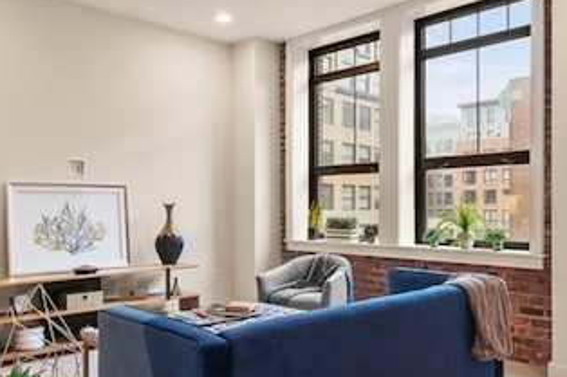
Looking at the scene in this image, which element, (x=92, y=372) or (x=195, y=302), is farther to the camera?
(x=195, y=302)

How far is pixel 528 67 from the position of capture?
13.8 feet

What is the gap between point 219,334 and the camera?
177 cm

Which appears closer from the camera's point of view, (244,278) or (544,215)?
(544,215)

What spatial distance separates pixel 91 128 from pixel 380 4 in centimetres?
278

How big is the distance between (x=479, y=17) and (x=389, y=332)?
11.0 ft

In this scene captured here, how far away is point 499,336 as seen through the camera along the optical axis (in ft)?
9.10

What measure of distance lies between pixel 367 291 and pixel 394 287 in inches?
76.8

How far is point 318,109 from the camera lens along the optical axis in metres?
6.13

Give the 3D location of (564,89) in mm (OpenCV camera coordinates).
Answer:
(1816, -638, 3454)

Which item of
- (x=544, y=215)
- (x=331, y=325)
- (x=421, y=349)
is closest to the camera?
(x=331, y=325)

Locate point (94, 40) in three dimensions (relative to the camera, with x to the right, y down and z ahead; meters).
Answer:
(-1.64, -1.29, 5.25)

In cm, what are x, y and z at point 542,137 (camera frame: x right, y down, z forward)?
(188, -36, 387)

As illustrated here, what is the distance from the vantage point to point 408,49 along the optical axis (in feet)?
16.4

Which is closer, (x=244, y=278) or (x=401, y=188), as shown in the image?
(x=401, y=188)

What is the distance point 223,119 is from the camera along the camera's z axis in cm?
618

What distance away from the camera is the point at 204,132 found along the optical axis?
6009 millimetres

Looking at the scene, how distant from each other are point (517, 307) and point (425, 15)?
2.67m

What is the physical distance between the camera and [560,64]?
3480mm

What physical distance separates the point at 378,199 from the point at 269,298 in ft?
4.61

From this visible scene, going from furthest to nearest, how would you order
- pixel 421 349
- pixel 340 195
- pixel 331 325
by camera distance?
pixel 340 195
pixel 421 349
pixel 331 325

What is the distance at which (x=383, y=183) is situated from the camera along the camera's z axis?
502 cm

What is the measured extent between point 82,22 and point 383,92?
2719mm
